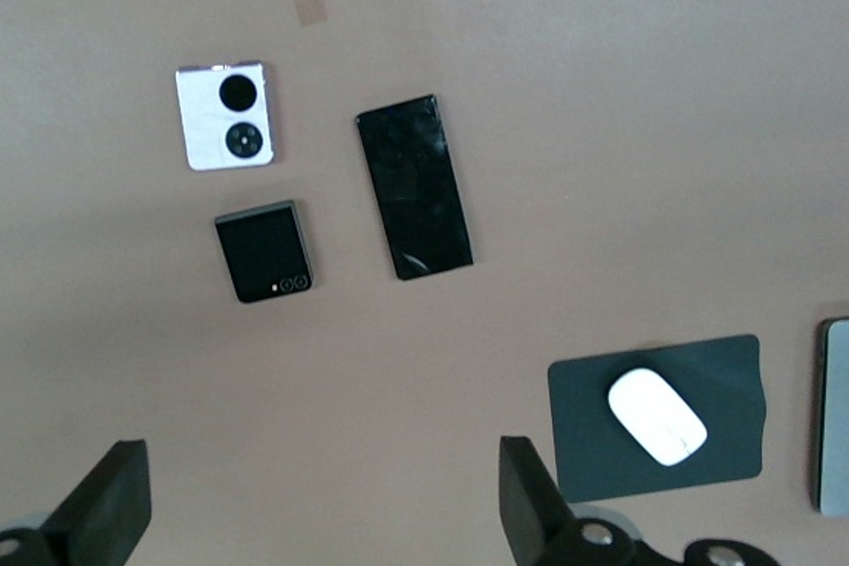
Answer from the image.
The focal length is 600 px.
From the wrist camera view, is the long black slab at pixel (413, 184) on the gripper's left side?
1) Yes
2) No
2
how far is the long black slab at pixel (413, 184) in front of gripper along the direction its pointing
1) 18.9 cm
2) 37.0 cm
2
